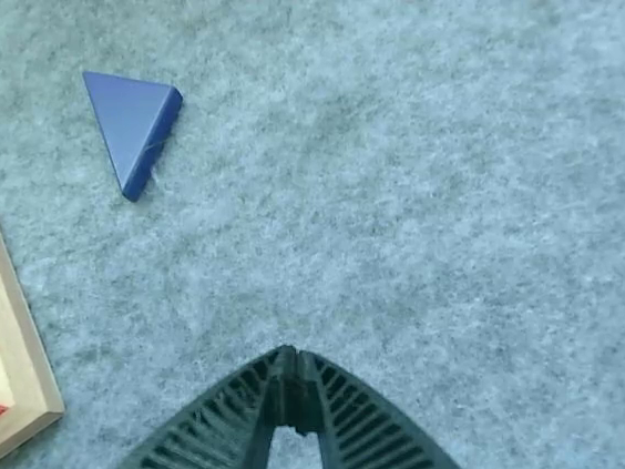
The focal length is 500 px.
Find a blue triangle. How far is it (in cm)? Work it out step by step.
Pixel: (130, 123)
Endpoints: (103, 138), (178, 113)
Size in pixels = sqrt((178 - 103)^2 + (138 - 113)^2) = 79 px
Real size ≈ 3.0 cm
Distance = focal length * real size / size in pixels = 500 * 3.0 / 79 = 19.0 cm
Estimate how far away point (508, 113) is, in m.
0.166
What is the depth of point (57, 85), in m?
0.222
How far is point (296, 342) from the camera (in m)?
0.159
